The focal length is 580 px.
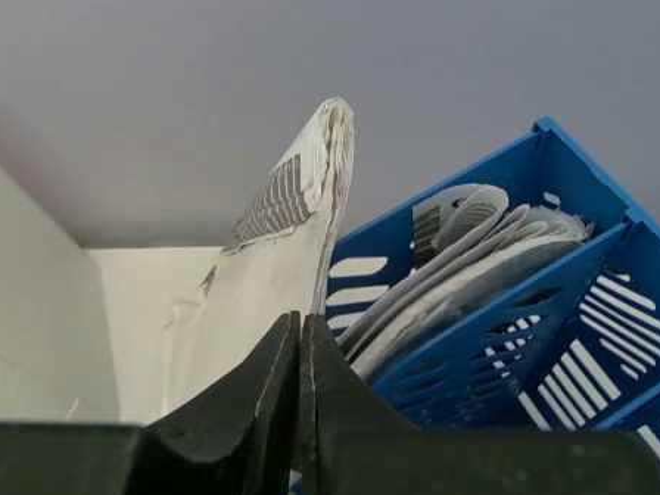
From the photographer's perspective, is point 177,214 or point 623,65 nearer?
point 623,65

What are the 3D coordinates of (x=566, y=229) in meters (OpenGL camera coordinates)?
(0.088, 0.007, -0.215)

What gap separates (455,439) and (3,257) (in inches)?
16.62

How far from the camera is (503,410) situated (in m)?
0.391

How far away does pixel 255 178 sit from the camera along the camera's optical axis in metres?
0.504

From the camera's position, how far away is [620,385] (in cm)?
27.2

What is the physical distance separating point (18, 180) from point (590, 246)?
1.594ft

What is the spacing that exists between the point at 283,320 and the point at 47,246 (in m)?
0.392

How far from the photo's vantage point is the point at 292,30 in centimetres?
37.1

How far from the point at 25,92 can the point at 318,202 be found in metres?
0.349

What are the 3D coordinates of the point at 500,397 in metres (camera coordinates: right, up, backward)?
(0.104, -0.092, -0.350)

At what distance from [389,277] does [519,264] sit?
0.221ft

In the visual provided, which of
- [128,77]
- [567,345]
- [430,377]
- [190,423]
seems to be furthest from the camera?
[128,77]

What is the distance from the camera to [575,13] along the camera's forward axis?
35.1 centimetres

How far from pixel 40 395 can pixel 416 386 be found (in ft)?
0.929

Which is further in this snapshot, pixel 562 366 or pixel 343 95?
pixel 343 95

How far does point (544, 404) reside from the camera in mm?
355

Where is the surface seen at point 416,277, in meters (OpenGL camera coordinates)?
(0.031, -0.011, -0.208)

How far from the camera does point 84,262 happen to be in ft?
1.753

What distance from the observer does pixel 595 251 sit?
8.43 inches

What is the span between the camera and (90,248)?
596 millimetres

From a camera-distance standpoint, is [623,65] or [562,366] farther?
[623,65]

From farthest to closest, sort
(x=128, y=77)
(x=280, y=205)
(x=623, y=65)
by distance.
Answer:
1. (x=128, y=77)
2. (x=623, y=65)
3. (x=280, y=205)
